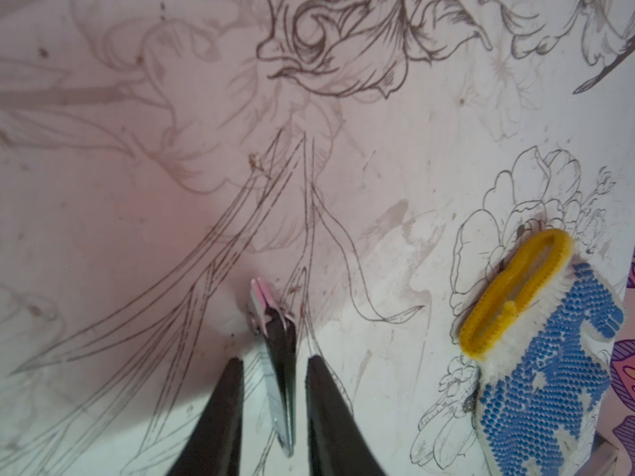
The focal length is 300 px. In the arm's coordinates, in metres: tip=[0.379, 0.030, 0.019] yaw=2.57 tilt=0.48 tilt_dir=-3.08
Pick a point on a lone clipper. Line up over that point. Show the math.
Lone clipper: pixel (274, 386)
Spot straight below the gripper: (278, 374)
Error right in the image ≈ -0.001 m
Error up in the image ≈ -0.004 m
Image right, in the arm's axes = (cos(yaw), sin(yaw)) = (cos(2.57), sin(2.57)) = (-0.841, 0.541)
Image up, in the arm's axes = (-sin(yaw), cos(yaw)) = (-0.541, -0.841)
Move = error right × image right + error up × image up = -0.001 × (-0.841, 0.541) + (-0.004) × (-0.541, -0.841) = (0.003, 0.003) m
New position = tip + move = (0.379, 0.030) + (0.003, 0.003) = (0.382, 0.033) m
Length of the move = √(0.003² + 0.003²) = 0.004 m
Lined up to begin with (within 0.02 m)? 0.004 < 0.02, so yes
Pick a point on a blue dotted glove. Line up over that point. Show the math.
Blue dotted glove: pixel (546, 359)
Spot straight below the gripper: (278, 374)
Error right in the image ≈ 0.173 m
Error up in the image ≈ -0.046 m, after correcting for the viewing angle (in raw pixels, the point is above the landing spot)
Image right, in the arm's axes = (cos(yaw), sin(yaw)) = (cos(2.57), sin(2.57)) = (-0.841, 0.541)
Image up, in the arm's axes = (-sin(yaw), cos(yaw)) = (-0.541, -0.841)
Move = error right × image right + error up × image up = 0.173 × (-0.841, 0.541) + (-0.046) × (-0.541, -0.841) = (-0.121, 0.132) m
New position = tip + move = (0.379, 0.030) + (-0.121, 0.132) = (0.258, 0.162) m
Length of the move = √((-0.121)² + 0.132²) = 0.179 m
Lined up to begin with (within 0.02 m)? 0.179 ≥ 0.02, so no
